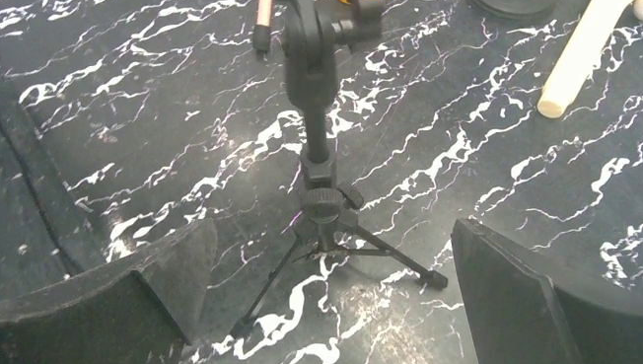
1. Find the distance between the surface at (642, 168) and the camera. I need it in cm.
Approximately 38.6 cm.
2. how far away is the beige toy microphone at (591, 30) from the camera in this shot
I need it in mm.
Roughly 428 mm from the viewpoint.
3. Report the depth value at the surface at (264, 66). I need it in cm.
Looks like 46.1 cm.
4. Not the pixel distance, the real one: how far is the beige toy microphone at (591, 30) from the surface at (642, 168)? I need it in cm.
The distance is about 15.3 cm.
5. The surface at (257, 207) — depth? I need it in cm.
The camera is 38.6 cm from the surface at (257, 207).
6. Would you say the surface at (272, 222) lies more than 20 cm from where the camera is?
Yes
